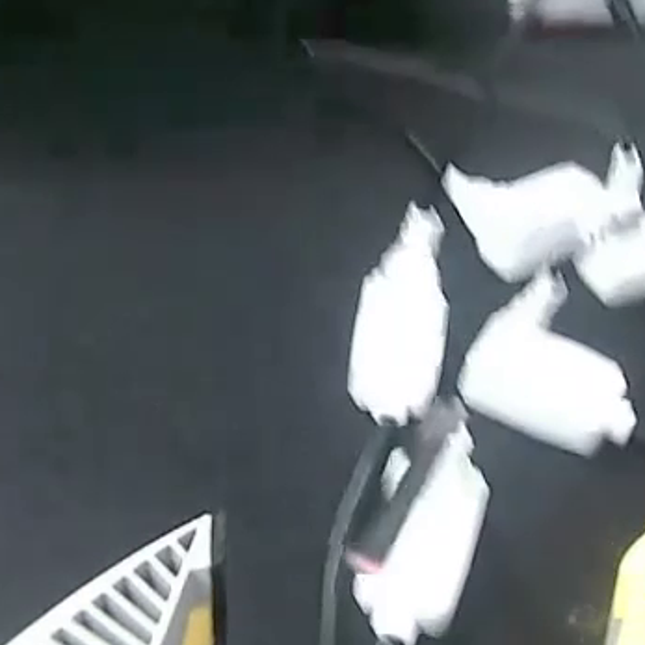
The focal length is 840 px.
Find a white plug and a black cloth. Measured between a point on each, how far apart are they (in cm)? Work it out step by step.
White plug: at (400, 329), depth ≈ 28.8 cm
Black cloth: at (23, 303), depth ≈ 32.6 cm
Offset in the image plane ≈ 14.0 cm
Depth offset = 32.6 - 28.8 = 3.8 cm
Total distance = sqrt(offset in the image plane^2 + depth offset^2) = sqrt(14.0^2 + 3.8^2) = 14.5 cm
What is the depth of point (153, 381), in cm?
30.4
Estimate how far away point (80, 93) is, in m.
0.404
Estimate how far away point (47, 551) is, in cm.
26.7
